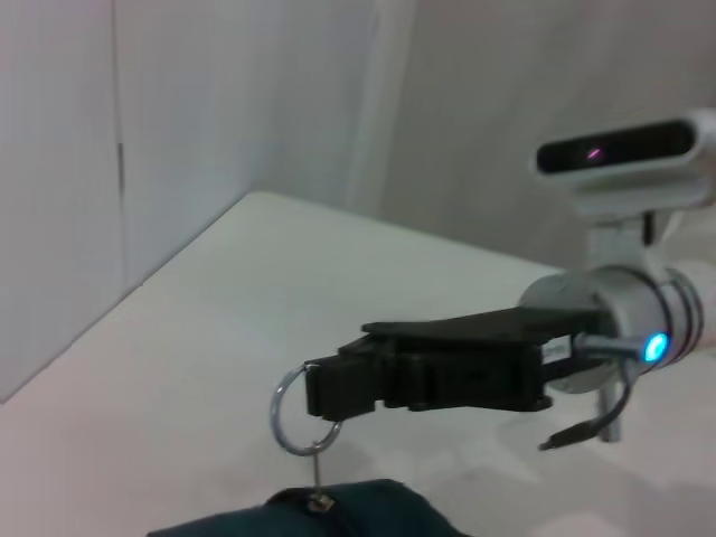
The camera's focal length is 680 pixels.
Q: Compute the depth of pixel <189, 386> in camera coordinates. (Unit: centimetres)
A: Estimated at 51.0 centimetres.
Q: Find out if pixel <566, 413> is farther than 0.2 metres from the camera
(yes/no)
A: yes
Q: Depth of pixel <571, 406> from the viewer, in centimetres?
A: It's about 55.8 centimetres away.
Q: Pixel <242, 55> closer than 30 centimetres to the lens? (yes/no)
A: no
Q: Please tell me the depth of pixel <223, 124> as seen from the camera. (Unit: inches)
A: It's roughly 26.4 inches from the lens.
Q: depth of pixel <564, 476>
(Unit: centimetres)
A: Depth: 49.1 centimetres.
